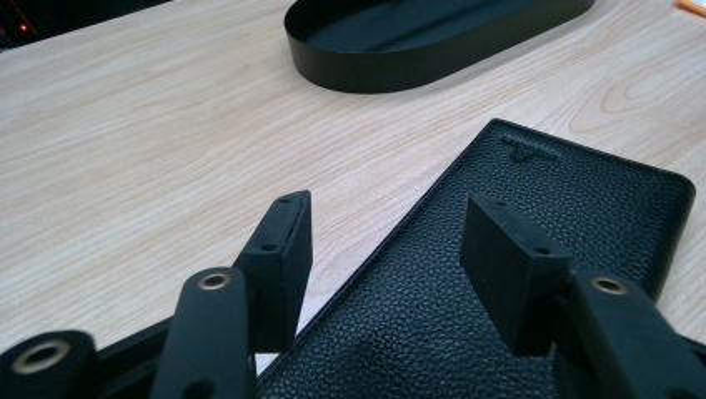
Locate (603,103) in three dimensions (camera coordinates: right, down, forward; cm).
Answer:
(15.5, -6.0, 22.2)

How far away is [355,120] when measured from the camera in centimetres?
23.9

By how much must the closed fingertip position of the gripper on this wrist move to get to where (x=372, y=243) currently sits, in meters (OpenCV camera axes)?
(-0.001, 0.013, 0.059)

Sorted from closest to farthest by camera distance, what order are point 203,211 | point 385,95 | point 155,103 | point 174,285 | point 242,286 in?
1. point 242,286
2. point 174,285
3. point 203,211
4. point 385,95
5. point 155,103

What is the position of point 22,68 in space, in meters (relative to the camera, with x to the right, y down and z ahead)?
(-0.324, -0.129, 0.352)

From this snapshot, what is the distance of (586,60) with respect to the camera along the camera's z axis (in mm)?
256

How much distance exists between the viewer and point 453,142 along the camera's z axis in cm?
21.5

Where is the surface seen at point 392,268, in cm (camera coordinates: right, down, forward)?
(1.6, 2.9, 15.2)

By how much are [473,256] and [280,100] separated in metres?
0.209

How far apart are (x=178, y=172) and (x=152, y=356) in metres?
0.179

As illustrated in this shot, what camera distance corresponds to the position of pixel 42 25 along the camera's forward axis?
140.7cm

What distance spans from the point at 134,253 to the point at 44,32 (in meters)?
1.804

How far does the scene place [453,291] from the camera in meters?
0.136

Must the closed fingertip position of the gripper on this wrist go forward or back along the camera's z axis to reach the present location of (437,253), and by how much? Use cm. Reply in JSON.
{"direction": "forward", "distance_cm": 3.9}

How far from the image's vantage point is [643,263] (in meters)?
0.138

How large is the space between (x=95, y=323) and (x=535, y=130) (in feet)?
0.783

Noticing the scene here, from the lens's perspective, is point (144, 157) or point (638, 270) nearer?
point (638, 270)

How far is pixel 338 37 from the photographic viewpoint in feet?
1.055

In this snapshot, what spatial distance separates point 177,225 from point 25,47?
372mm

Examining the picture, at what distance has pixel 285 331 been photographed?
7.8 centimetres

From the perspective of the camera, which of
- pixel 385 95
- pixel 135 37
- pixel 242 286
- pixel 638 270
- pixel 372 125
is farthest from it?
pixel 135 37

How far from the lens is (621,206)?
6.25 inches

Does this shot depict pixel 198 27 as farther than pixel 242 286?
Yes

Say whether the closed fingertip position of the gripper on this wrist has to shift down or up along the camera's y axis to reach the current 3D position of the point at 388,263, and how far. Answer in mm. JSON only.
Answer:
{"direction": "down", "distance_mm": 20}

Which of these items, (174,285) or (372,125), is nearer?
(174,285)

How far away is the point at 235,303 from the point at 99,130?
0.271 meters

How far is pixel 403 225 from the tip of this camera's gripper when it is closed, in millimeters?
55
